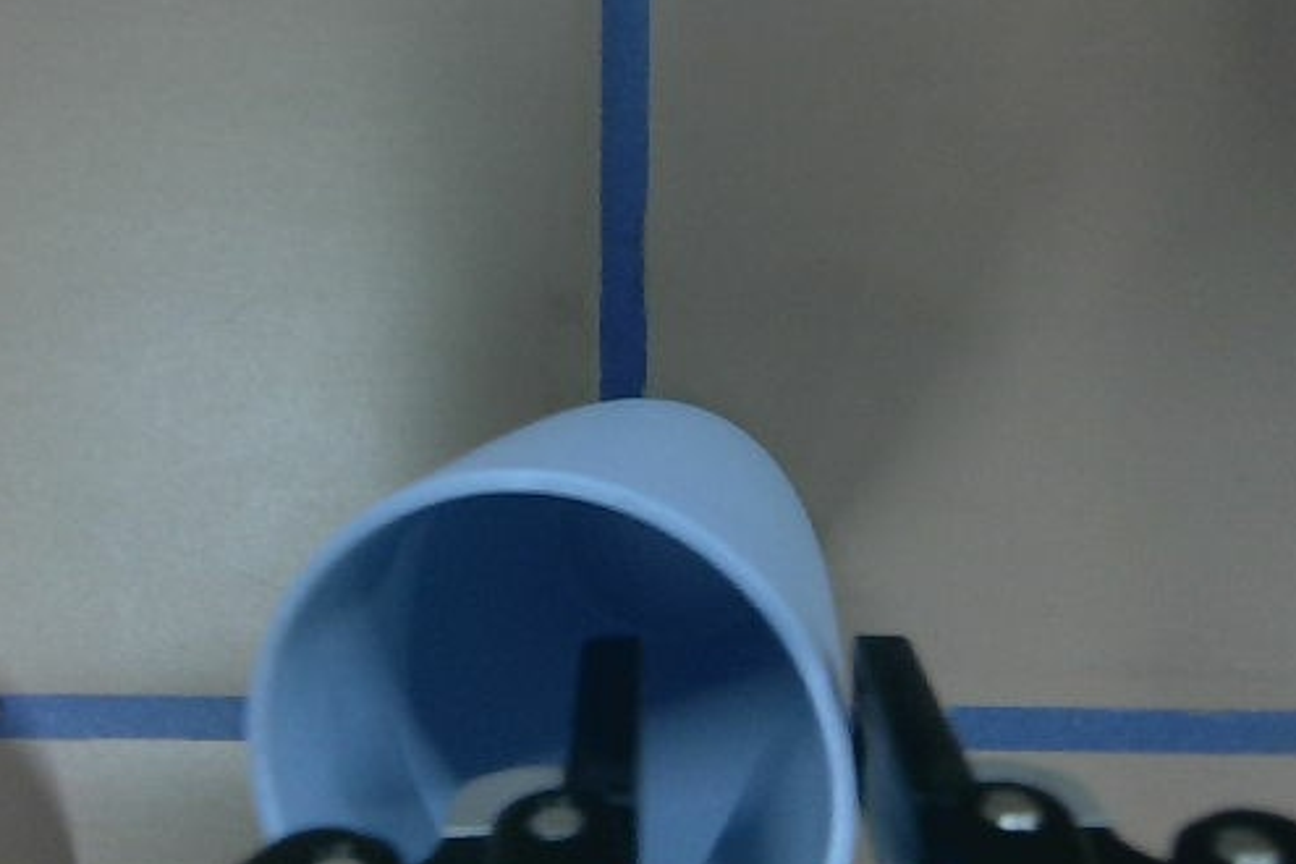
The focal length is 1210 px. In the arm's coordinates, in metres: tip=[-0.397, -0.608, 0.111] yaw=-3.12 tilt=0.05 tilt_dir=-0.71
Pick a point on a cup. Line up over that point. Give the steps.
Cup: pixel (414, 676)
Where the gripper would land: (725, 503)
Error right in the picture ≈ -0.052 m
Error up in the picture ≈ -0.009 m
Picture right, in the arm's axes = (cos(yaw), sin(yaw)) = (cos(-3.12), sin(-3.12)) = (-1.000, -0.022)
Picture up, in the arm's axes = (-sin(yaw), cos(yaw)) = (0.022, -1.000)
Move = error right × picture right + error up × picture up = -0.052 × (-1.000, -0.022) + (-0.009) × (0.022, -1.000) = (0.052, 0.010) m
New position = tip + move = (-0.397, -0.608) + (0.052, 0.010) = (-0.345, -0.598) m
Distance to move = √(0.052² + 0.010²) = 0.053 m
Lined up already (within 0.02 m)? 0.053 ≥ 0.02, so no
